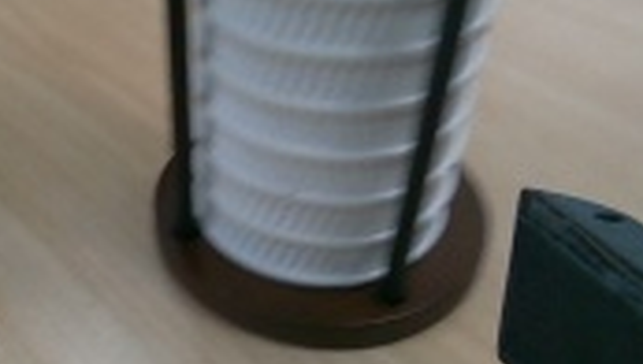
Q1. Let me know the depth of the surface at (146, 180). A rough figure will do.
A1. It's about 29 cm away.

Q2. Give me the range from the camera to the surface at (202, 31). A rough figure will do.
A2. 21 cm or so.

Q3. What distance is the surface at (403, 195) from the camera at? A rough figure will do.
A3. Depth: 21 cm.

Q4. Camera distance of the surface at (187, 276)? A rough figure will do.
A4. That's 24 cm.

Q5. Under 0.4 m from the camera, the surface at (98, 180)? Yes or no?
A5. yes

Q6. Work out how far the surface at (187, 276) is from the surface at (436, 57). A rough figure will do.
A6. About 10 cm.

